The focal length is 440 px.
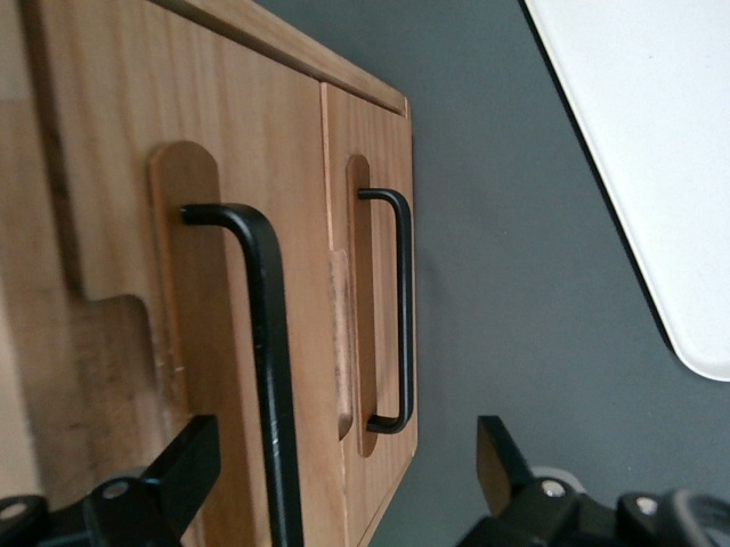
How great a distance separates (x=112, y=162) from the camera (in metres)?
0.126

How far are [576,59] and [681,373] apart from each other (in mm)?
264

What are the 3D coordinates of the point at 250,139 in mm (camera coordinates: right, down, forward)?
(-50, -57, 185)

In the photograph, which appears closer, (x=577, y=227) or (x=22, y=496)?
(x=22, y=496)

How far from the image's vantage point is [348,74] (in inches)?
10.56

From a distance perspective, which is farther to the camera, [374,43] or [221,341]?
[374,43]

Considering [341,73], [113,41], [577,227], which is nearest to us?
[113,41]

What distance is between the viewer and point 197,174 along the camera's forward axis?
0.511 feet

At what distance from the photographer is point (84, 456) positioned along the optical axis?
0.120 m

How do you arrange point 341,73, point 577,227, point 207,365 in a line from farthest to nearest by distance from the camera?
point 577,227, point 341,73, point 207,365

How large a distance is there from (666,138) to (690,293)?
12.1cm

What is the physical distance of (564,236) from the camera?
0.367 meters

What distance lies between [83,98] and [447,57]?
0.326m

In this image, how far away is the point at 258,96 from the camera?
189 mm

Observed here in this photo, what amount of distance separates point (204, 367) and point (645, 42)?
0.370 meters

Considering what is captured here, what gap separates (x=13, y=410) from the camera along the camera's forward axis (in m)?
0.106

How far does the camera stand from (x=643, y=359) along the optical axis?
14.20 inches

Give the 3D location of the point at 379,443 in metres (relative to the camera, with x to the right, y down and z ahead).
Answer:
(0.007, 0.133, 0.343)

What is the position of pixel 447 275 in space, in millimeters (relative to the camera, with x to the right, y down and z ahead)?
(73, 1, 412)

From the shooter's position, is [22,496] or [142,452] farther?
[142,452]

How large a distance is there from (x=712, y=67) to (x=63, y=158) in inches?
15.54

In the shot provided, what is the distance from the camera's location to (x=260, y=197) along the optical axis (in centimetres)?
19.2

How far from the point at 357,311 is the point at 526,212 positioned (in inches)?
7.22
